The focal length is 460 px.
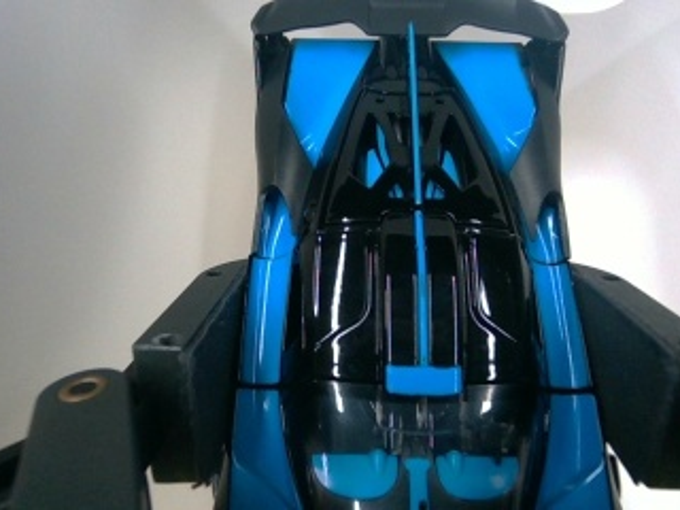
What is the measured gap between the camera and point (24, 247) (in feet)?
0.703

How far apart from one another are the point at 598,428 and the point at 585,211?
14.9 centimetres

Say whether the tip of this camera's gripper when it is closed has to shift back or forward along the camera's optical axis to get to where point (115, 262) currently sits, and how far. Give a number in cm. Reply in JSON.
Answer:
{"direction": "forward", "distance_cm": 9.8}

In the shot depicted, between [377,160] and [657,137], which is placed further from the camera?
[657,137]

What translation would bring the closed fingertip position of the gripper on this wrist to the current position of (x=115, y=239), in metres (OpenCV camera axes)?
(-0.114, -0.014, 0.101)

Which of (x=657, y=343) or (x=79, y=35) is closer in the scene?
(x=657, y=343)

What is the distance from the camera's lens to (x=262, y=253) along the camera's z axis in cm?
8.8

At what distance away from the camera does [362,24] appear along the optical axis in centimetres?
9.7

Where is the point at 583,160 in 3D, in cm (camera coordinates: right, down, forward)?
(11.2, -4.4, 20.7)

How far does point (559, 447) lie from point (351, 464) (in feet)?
0.115

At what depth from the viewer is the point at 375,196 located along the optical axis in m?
0.089

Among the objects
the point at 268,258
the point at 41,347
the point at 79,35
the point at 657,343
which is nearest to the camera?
the point at 657,343

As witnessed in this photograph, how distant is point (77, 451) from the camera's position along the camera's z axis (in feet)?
0.168

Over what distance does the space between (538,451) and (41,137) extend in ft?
0.816

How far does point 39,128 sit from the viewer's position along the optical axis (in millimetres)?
228

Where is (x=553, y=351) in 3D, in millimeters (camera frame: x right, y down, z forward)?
(38, 17, 80)

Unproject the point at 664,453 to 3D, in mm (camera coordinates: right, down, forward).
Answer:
(48, 29, 66)

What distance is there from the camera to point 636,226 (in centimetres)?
19.8

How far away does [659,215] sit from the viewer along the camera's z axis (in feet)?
0.651

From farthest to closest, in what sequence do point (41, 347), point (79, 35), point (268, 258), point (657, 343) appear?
point (79, 35), point (41, 347), point (268, 258), point (657, 343)

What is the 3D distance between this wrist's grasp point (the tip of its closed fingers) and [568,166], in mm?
140

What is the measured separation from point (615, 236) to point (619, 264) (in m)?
0.012

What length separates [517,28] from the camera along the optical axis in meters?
0.095

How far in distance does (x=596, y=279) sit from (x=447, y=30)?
0.058 metres

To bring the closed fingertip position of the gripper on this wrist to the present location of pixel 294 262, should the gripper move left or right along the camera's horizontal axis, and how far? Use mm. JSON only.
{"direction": "left", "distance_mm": 22}

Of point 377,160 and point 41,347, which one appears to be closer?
point 377,160
